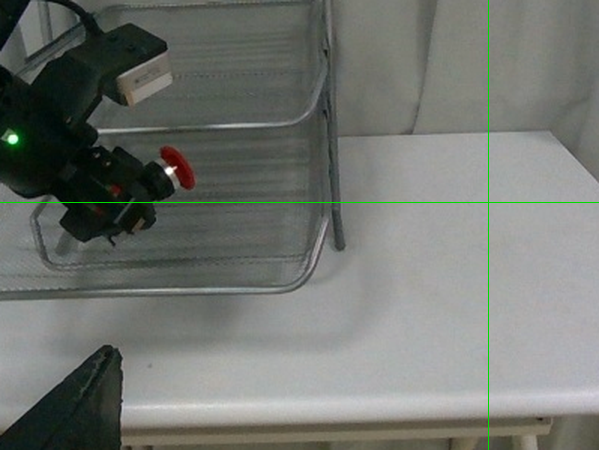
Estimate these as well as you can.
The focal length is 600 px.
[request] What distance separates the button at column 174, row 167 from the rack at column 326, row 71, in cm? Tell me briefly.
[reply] Estimated: 15.8 cm.
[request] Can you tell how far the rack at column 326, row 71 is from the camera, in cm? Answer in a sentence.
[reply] I'd estimate 49.0 cm.
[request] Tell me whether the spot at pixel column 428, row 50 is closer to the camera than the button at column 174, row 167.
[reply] No.
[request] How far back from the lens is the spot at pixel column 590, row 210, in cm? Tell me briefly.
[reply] Close to 64.4 cm.
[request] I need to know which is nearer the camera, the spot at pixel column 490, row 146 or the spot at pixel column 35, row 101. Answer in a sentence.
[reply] The spot at pixel column 35, row 101 is closest.
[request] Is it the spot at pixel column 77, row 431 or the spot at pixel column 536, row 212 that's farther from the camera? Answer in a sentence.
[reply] The spot at pixel column 536, row 212 lies farther out.
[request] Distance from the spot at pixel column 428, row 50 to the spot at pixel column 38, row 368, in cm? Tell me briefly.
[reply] Approximately 56.5 cm.
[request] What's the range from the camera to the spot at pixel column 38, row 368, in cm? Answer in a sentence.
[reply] It's 46.2 cm away.
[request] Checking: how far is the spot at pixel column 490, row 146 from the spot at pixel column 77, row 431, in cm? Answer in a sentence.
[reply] I get 76.1 cm.
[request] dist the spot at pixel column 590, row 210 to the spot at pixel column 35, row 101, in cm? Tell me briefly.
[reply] Roughly 56.2 cm in a straight line.
